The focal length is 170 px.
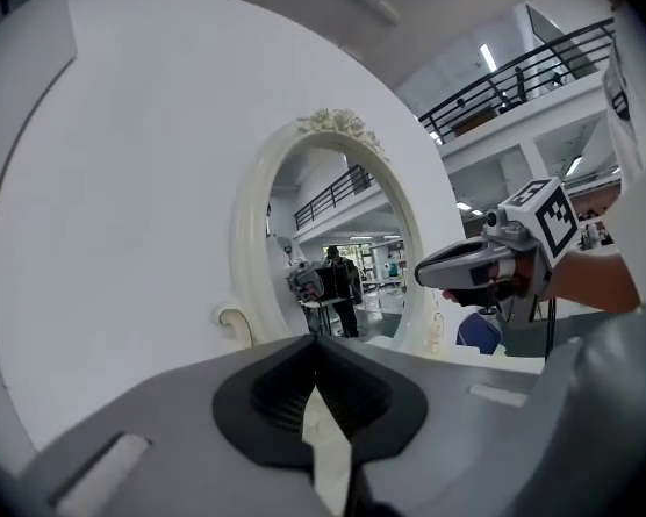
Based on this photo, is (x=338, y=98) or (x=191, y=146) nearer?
(x=191, y=146)

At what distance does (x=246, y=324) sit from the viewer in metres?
0.22

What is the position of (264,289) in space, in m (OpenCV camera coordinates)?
(-0.082, 0.045, 0.236)

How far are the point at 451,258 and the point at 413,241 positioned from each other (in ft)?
1.23

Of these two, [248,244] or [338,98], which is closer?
[248,244]

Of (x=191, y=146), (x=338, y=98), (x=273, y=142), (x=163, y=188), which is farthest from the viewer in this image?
(x=338, y=98)

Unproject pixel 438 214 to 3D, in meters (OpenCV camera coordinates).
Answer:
(0.503, -0.189, 0.679)

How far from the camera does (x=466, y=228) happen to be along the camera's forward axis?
413.1 cm

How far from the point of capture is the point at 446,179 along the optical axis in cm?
96.5

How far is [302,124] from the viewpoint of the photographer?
1.004 ft

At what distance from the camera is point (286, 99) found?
0.31 meters

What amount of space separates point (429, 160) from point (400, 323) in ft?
2.78

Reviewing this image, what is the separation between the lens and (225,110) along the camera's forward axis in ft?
0.80

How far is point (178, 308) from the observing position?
18.5 centimetres

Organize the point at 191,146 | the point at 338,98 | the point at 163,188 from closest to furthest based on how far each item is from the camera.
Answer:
the point at 163,188 < the point at 191,146 < the point at 338,98

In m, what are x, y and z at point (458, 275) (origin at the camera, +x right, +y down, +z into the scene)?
(0.140, 0.019, 0.158)

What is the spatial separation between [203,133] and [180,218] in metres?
0.16

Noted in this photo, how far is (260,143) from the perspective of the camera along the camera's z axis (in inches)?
10.41

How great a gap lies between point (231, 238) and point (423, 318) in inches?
20.13

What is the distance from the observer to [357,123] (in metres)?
0.39

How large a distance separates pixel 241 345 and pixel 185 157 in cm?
29.7

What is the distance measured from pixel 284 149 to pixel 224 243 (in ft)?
0.65

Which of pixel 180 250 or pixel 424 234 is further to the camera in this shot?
pixel 424 234
